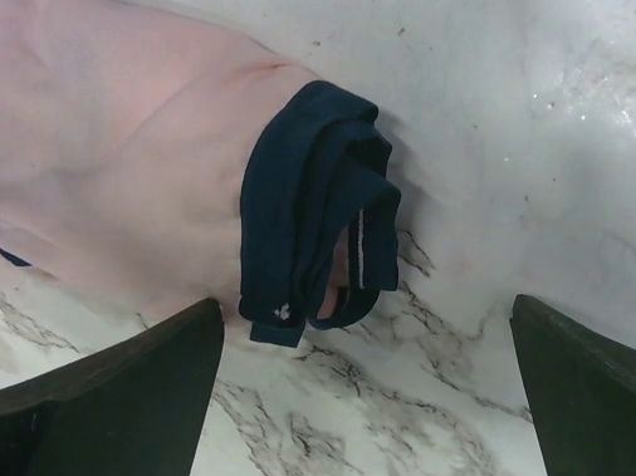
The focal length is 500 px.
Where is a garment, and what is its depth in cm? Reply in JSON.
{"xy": [165, 160], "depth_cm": 13.3}
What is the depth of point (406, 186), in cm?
14.6
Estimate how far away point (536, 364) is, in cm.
12.6
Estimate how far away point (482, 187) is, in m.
0.142
